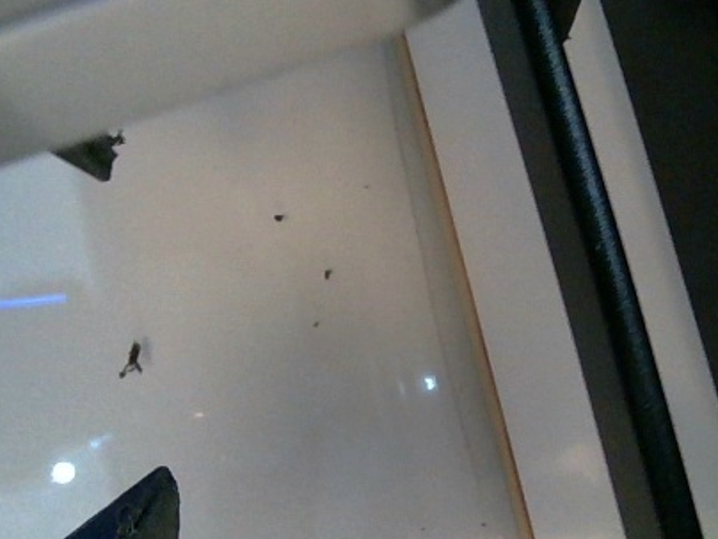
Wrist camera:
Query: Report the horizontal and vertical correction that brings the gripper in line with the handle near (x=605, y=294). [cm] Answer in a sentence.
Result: Getting the TCP in line with the handle near (x=605, y=294) takes 2.0 centimeters right and 2.3 centimeters up.
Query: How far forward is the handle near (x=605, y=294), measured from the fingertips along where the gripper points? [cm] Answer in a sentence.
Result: For the fingertips to be even with the handle near (x=605, y=294), the arm must advance 1.7 centimeters.
